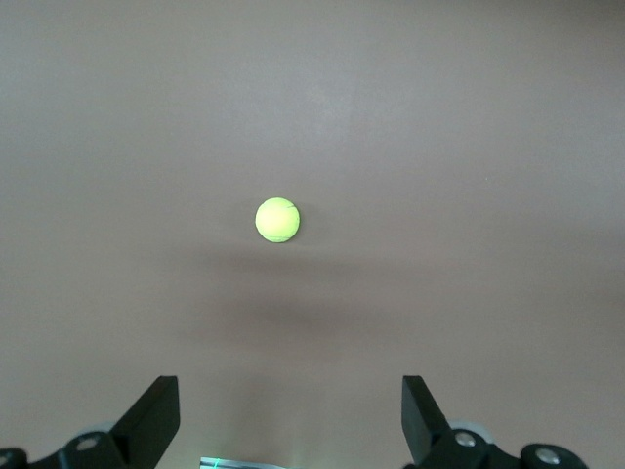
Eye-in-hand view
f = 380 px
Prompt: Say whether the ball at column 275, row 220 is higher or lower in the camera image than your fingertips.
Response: Higher

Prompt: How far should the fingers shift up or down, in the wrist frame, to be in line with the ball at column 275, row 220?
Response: 5.5 cm up

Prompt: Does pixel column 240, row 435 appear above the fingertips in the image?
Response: No

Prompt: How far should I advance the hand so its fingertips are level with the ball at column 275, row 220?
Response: 39.1 cm

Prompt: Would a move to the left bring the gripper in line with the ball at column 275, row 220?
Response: Yes

